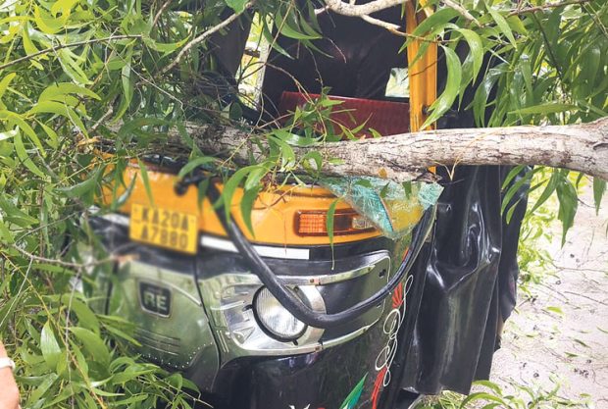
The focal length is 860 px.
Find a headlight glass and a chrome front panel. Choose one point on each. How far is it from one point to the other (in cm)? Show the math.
Headlight glass: pixel (277, 317), depth ≈ 246.9 cm
Chrome front panel: pixel (245, 325), depth ≈ 232.0 cm
Difference across the image ≈ 8.0 cm
Depth difference = 246.9 - 232.0 = 14.9 cm
Total distance = √(difference across the image² + depth difference²) = √(8.0² + 14.9²) = 16.9 cm
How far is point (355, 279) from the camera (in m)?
2.642
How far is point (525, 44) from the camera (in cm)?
273.3
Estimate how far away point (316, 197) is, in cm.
242.6
